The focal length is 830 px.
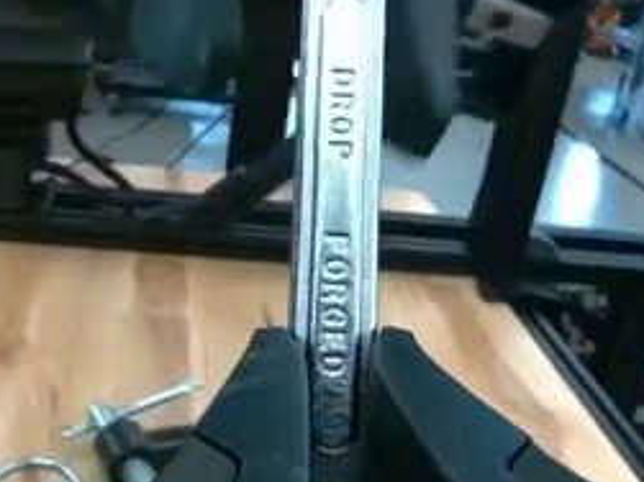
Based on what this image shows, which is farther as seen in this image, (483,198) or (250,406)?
(483,198)

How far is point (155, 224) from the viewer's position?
587 millimetres

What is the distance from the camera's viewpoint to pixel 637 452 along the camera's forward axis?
0.456 metres

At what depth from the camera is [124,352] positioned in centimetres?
46.4

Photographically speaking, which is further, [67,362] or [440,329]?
[440,329]

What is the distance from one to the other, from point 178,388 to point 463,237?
0.309 metres

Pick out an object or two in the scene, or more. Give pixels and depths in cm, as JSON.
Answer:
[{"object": "silver wrench", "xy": [332, 155], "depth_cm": 10.8}]

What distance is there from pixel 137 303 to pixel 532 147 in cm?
29.5

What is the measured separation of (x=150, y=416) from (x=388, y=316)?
19.5cm

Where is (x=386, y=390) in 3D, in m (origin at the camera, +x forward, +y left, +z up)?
(0.089, -0.007, -0.016)

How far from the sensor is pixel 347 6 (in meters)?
0.112

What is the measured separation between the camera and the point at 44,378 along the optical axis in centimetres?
43.0

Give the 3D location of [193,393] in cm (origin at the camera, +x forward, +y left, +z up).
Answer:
(44.0, 6.9, -8.1)

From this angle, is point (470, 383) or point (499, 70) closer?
point (499, 70)

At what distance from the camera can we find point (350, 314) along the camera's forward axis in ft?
0.340

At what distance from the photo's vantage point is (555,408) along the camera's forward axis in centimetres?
48.4

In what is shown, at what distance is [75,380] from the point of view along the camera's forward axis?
1.419 ft
